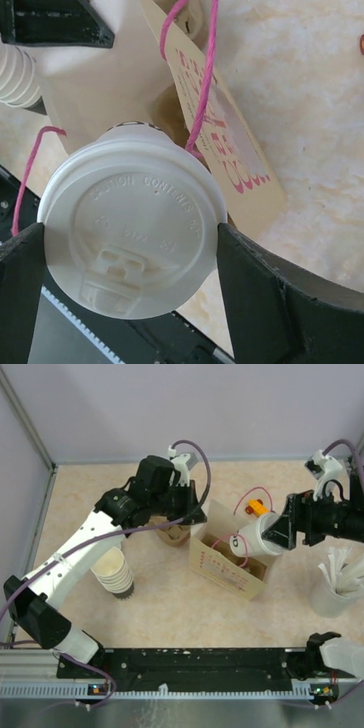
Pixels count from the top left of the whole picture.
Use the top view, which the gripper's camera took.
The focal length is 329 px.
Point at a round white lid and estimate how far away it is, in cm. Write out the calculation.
Position in the image: (133, 227)
Opposite edges: (64, 292), (197, 160)
Apparent size = sqrt((197 - 64)^2 + (292 - 160)^2) = 187 px
True size ≈ 8.2 cm
Distance from the camera = focal length * true size / apparent size = 329 * 8.2 / 187 = 14.4 cm
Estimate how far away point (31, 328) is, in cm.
11.7
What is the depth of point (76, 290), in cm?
14.4
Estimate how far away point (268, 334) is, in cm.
8.9
